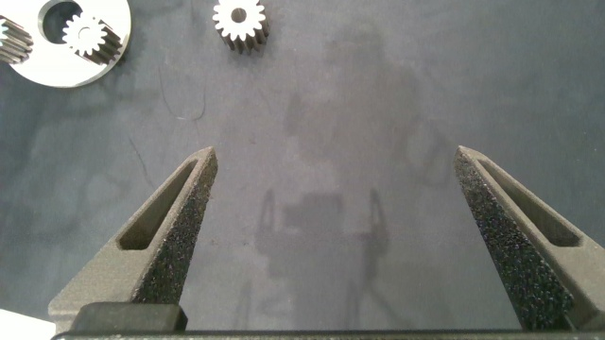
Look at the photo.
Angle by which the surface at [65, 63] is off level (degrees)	4
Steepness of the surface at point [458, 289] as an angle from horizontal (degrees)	0
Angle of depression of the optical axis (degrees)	87
